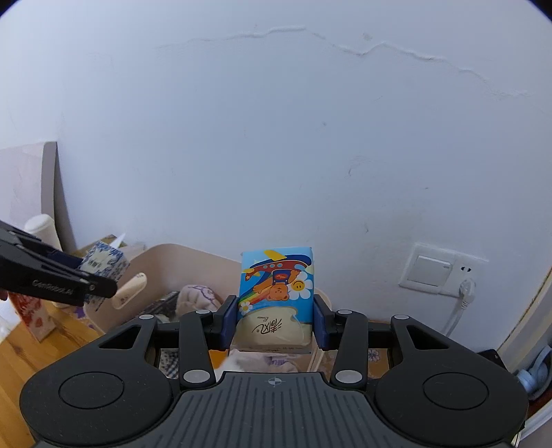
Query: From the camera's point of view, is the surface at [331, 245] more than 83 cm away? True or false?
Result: False
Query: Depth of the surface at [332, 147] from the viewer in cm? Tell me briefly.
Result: Close to 31.9 cm.
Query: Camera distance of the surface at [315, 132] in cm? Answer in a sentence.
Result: I'd say 31.3 cm.
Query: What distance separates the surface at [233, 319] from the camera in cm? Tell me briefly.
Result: About 11.2 cm from the camera.
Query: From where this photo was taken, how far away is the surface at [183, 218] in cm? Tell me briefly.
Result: Roughly 42.0 cm.
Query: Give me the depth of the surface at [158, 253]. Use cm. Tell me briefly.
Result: Close to 37.2 cm.
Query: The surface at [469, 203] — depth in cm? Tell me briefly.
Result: Looks like 30.3 cm.
